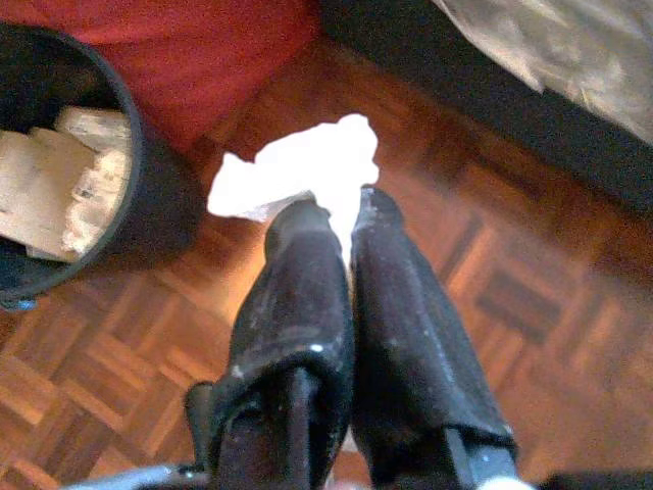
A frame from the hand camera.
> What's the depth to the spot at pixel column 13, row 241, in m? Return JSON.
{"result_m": 0.557}
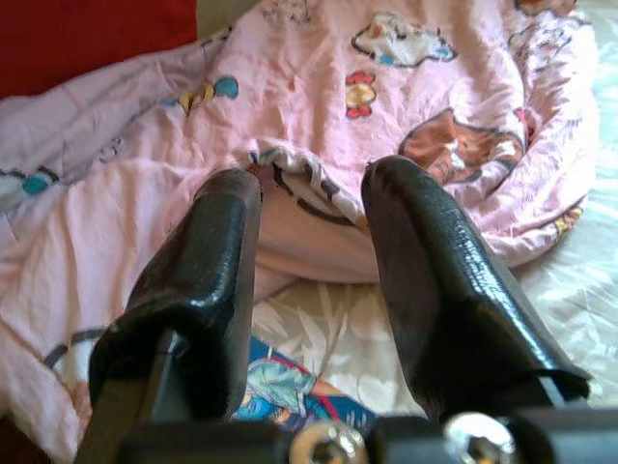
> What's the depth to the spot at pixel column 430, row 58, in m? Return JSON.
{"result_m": 0.704}
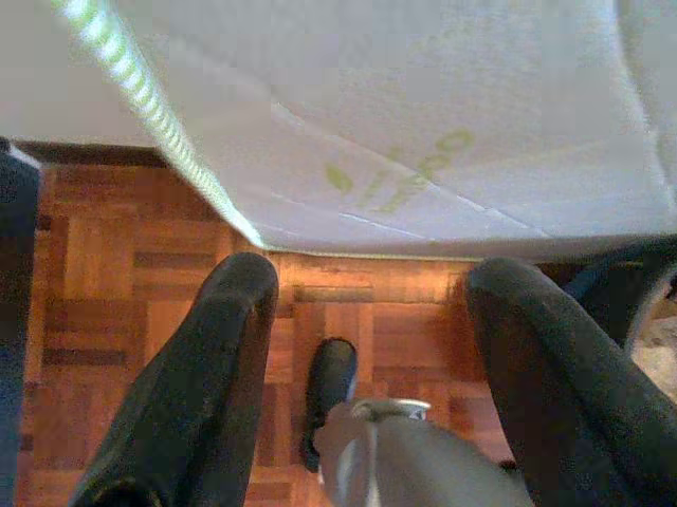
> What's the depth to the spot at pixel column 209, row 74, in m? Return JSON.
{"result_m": 0.151}
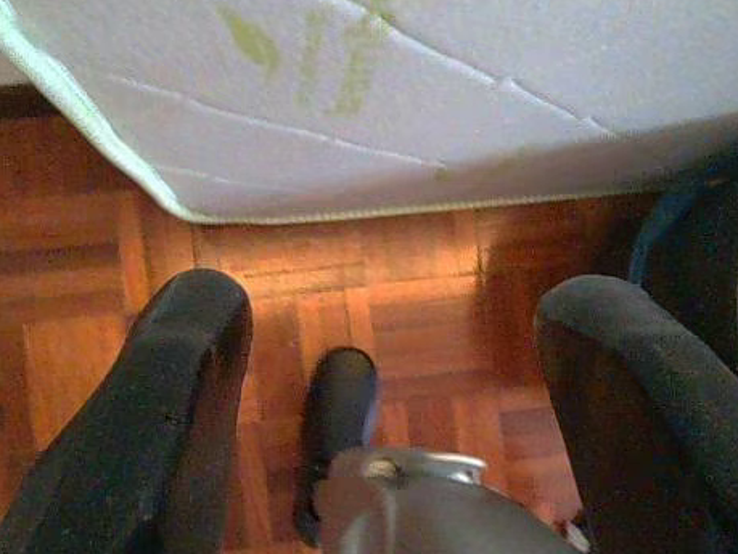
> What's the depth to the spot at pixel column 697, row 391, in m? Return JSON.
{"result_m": 0.071}
